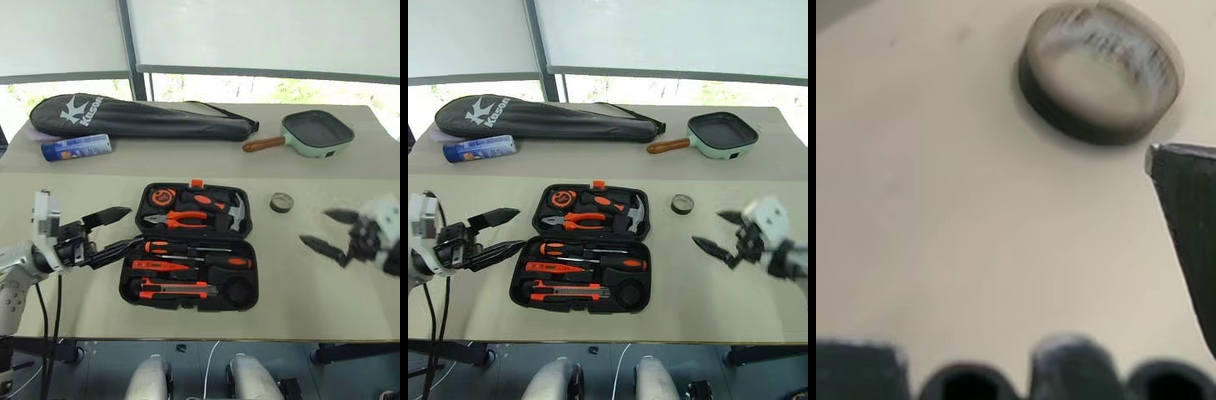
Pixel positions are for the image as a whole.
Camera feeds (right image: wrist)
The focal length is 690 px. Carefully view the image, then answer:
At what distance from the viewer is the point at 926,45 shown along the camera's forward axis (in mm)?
224

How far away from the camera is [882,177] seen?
19.3 cm

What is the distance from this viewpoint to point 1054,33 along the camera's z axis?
23.1cm

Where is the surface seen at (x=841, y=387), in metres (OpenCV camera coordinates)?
(-0.013, 0.014, 0.050)

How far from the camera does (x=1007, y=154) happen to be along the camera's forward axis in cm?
21.3

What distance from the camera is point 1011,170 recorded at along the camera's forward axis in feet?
0.688

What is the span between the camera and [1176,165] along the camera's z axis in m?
0.102

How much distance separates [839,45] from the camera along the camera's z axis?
0.213m

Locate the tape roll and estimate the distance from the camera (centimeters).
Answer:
(1102, 68), 22.8 centimeters

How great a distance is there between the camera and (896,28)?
0.735ft

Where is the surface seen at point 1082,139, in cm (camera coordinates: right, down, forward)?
(2.1, -2.0, 22.3)
